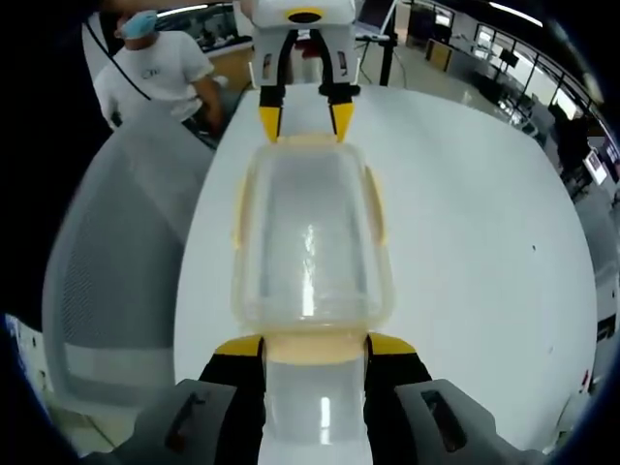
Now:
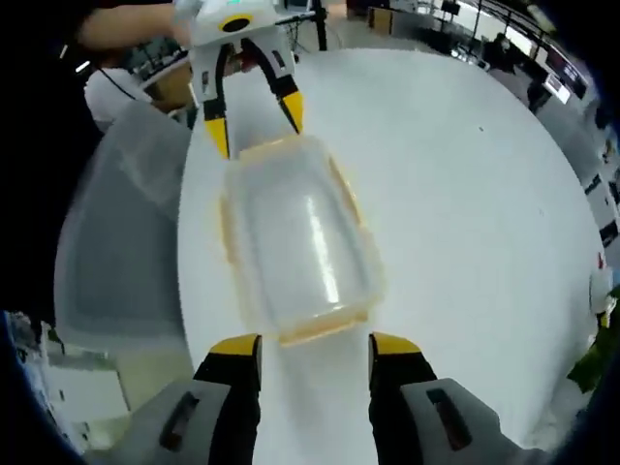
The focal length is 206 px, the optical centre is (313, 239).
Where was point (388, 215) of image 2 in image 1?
hidden
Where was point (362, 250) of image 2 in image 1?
hidden
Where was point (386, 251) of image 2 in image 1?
hidden
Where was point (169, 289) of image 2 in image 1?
[161, 356]
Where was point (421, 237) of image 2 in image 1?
hidden
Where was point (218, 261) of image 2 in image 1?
hidden
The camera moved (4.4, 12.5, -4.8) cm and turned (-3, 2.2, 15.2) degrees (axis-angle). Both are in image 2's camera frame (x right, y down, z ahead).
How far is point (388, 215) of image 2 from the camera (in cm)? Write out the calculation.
Same point in image 1: hidden, so can't triangulate
Depth by eye ≈ 23.1 cm
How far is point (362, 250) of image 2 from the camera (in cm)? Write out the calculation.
Same point in image 1: hidden, so can't triangulate
Depth by eye ≈ 22.0 cm
